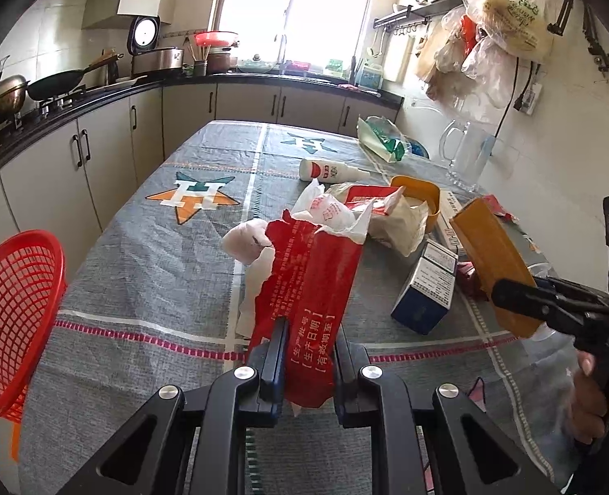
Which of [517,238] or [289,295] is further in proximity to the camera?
[517,238]

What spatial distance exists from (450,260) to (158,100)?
1.61 m

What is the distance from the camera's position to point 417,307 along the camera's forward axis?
6.21 inches

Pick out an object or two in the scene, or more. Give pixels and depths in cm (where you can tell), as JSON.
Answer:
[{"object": "red mesh basket", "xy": [16, 314]}, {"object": "white bottle", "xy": [331, 171], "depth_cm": 30.9}, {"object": "torn red wrapper", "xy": [310, 281], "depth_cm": 8.9}]

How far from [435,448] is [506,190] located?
2.669 ft

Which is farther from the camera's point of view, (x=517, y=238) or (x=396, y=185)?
(x=517, y=238)

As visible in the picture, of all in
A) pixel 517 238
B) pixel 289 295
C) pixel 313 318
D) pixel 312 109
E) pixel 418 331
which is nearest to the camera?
pixel 313 318

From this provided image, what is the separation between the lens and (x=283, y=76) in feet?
4.23

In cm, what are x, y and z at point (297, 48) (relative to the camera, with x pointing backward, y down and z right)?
(-145.4, -151.0, -5.9)

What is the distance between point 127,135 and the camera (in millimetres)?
904

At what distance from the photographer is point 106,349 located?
10.5cm

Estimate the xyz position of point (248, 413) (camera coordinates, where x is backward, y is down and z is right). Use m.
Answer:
(-0.062, 0.050, -0.017)

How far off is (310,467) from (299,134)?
0.53 meters

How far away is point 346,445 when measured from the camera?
0.325ft

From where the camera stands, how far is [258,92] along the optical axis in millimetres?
1213

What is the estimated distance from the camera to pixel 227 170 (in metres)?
0.31

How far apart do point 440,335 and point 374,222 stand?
0.365 feet

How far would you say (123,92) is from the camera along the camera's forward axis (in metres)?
0.76
